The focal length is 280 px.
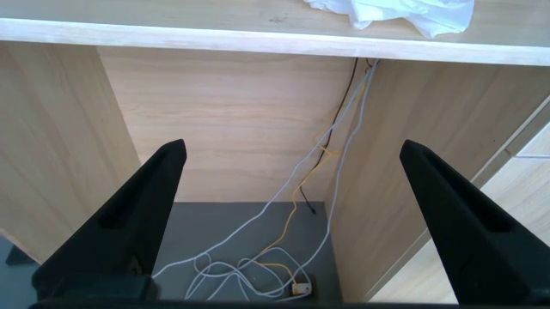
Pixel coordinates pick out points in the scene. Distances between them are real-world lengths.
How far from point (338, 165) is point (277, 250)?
414 millimetres

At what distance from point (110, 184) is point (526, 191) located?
0.92m

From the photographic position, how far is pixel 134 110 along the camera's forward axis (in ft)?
2.98

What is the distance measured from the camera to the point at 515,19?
0.32 meters

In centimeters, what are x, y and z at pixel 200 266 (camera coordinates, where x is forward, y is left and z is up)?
(110.5, 28.5, -40.4)

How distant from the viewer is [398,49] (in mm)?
232

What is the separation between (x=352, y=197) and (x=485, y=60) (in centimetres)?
76.2

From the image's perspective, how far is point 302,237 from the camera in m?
1.20

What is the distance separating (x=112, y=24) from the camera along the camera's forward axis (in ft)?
0.70

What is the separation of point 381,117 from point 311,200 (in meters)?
0.61

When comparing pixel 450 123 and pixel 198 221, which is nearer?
pixel 450 123

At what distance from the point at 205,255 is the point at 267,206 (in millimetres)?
324

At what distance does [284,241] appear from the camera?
118.2cm

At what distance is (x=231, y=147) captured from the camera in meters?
1.04

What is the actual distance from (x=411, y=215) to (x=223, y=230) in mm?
773

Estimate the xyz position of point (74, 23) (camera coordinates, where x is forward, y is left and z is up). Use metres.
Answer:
(0.210, 0.145, 0.099)

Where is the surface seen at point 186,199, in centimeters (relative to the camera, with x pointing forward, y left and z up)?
(125.9, 38.8, -17.1)

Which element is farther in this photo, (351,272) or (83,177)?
(351,272)

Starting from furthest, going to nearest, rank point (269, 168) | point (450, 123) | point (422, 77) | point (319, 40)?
1. point (269, 168)
2. point (422, 77)
3. point (450, 123)
4. point (319, 40)

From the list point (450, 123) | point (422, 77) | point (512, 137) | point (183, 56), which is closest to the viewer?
point (512, 137)

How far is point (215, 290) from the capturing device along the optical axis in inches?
41.78

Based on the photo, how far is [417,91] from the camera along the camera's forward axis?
0.62m
